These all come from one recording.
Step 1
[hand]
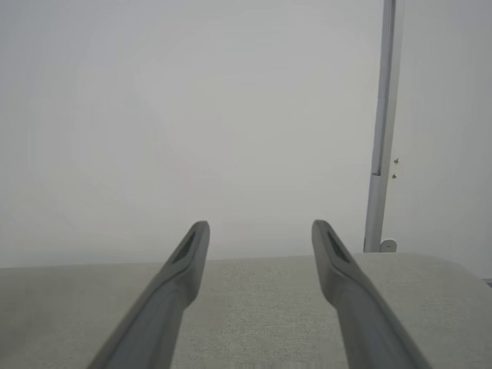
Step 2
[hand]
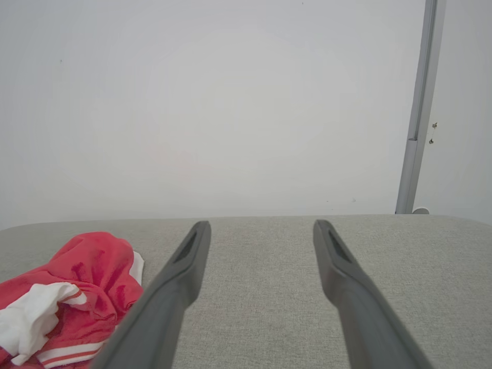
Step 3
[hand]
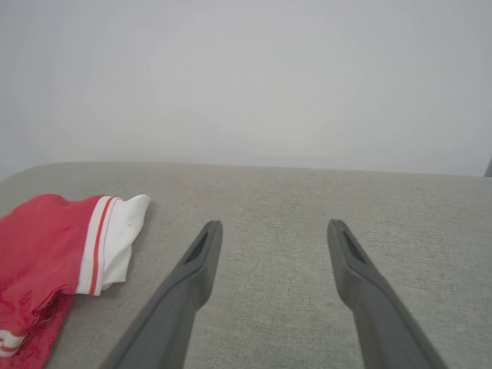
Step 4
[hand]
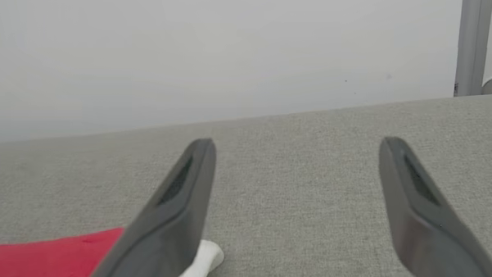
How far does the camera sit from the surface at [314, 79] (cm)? about 60.1 centimeters
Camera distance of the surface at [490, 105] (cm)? about 42.3 centimeters
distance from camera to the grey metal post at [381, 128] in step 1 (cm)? about 57.6 centimeters
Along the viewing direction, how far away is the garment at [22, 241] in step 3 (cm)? about 26.0 centimeters
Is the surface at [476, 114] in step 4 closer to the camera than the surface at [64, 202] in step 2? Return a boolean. true
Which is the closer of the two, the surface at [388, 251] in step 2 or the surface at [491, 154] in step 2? the surface at [388, 251] in step 2
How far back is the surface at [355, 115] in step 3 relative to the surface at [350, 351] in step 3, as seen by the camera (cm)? about 29.8 centimeters
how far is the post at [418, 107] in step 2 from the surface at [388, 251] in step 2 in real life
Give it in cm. about 39.2 centimeters
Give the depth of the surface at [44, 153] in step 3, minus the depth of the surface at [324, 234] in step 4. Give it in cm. 44.2 centimeters
